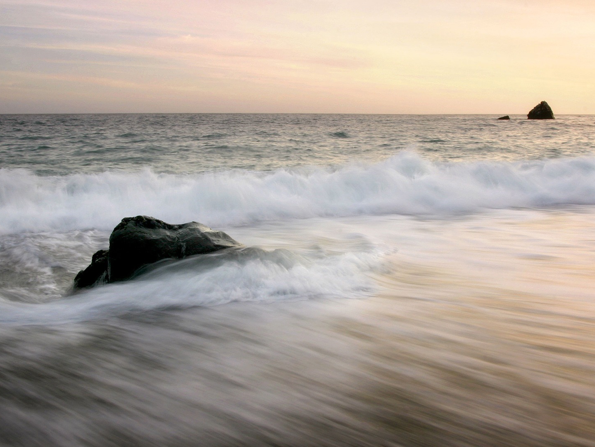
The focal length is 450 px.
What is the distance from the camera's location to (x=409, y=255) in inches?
182

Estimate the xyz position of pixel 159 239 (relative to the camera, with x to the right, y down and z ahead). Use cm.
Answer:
(-121, 14, 389)

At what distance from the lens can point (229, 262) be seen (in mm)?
3633

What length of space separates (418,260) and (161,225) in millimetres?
2513

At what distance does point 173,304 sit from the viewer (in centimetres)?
321

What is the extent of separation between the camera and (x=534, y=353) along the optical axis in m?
2.47

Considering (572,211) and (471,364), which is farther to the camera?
(572,211)

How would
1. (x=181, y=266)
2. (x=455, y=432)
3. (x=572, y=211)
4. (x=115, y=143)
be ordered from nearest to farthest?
(x=455, y=432) → (x=181, y=266) → (x=572, y=211) → (x=115, y=143)

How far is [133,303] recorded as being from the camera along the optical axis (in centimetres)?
322

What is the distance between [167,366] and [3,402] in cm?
74

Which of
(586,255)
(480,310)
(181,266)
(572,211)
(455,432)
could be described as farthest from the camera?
(572,211)

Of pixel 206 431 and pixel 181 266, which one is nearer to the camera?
pixel 206 431

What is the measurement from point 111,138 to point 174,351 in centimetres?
1803

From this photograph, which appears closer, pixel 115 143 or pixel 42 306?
pixel 42 306

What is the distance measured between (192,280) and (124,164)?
8.79 meters

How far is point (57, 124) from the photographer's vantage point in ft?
114

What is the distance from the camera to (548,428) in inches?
73.4

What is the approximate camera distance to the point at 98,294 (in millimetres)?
3408

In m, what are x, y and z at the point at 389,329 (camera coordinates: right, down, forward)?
(0.59, 0.67, 2.82)

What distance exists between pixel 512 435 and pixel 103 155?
1328cm

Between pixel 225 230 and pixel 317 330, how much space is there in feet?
12.1

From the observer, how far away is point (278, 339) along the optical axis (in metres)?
2.72

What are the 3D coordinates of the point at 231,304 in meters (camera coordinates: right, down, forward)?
(-0.47, 0.58, 3.20)
